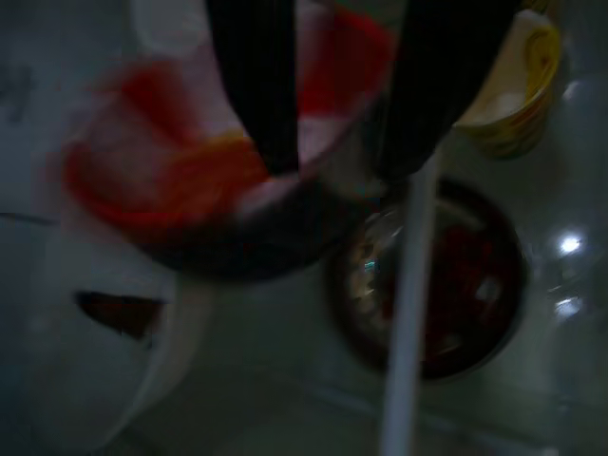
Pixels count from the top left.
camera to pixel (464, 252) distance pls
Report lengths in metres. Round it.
0.37 metres, roughly.
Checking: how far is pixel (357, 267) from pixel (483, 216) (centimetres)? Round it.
They're about 14 centimetres apart.
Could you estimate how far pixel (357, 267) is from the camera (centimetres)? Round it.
42 centimetres, roughly.
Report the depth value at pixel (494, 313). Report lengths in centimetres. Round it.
That's 34 centimetres.
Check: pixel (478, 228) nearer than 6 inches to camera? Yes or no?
No
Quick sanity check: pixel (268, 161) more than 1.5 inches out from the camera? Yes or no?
Yes
